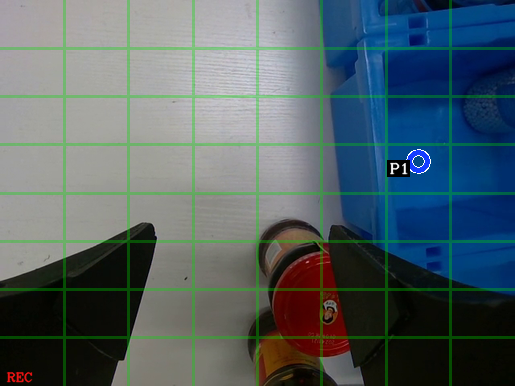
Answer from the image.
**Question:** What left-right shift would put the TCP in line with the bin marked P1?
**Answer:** right 175 millimetres

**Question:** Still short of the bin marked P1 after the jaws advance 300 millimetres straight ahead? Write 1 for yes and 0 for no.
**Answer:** 0

